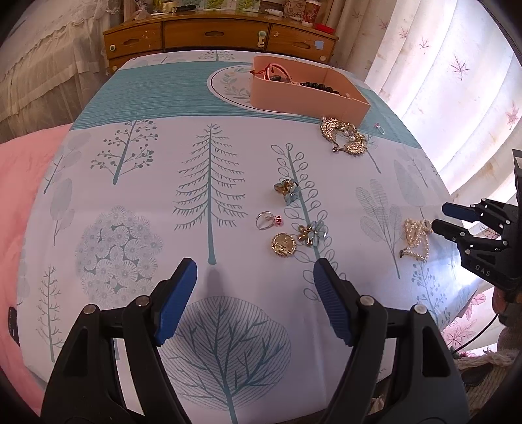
<question>The gold round brooch less wide than 0.046 meters? (Y/N)</question>
<answer>Y</answer>
<question>How far does the camera sit from the pink jewelry box (metres)? Reply in plain English.</question>
<answer>It's roughly 0.231 meters from the lens.</answer>
<question>What's the 3D distance the gold round brooch near (283, 245) to the wooden dresser near (218, 36) (metres)? Reply in plain English.</question>
<answer>Around 0.959 meters, point to point.</answer>
<question>What's the range from the camera to the gold leaf hair comb (metres)? Reply in plain English.</question>
<answer>The depth is 0.249 meters.</answer>
<question>Please tell me the depth of the gold round brooch as seen from the camera. Measure in metres. Reply in plain English.</question>
<answer>Close to 0.151 meters.</answer>
